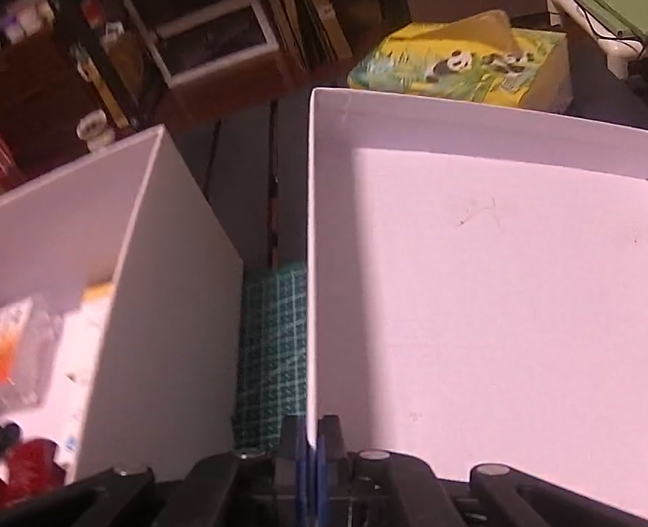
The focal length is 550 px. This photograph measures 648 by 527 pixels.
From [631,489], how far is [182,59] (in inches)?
81.07

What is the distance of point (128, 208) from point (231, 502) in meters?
0.274

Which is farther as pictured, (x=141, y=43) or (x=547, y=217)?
(x=141, y=43)

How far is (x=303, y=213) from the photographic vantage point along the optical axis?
386 millimetres

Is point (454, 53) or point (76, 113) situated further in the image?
point (76, 113)

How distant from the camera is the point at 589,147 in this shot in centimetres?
24.6

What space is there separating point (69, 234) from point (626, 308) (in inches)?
12.59

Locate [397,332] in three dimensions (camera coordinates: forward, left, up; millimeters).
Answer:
(190, -26, -24)

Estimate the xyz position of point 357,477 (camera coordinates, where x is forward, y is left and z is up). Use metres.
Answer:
(0.098, -0.006, -0.040)

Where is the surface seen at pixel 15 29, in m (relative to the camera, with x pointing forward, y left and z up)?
(1.603, 1.083, 0.851)

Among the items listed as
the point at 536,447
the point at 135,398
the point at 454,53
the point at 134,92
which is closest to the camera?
the point at 536,447

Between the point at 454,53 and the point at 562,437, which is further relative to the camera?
the point at 454,53

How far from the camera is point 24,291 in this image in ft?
1.191

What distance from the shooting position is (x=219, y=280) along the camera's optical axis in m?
0.308

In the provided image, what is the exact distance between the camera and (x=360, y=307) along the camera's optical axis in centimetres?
19.7

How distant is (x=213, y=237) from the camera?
0.317 meters

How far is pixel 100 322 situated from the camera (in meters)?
0.334

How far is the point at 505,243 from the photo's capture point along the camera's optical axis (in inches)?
8.56

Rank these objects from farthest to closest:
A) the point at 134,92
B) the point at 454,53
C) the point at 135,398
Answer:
the point at 134,92 > the point at 454,53 > the point at 135,398

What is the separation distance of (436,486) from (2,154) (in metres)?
2.377

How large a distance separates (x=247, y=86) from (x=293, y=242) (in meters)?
1.543

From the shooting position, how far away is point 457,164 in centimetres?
25.3

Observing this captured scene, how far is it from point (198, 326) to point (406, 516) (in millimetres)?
205
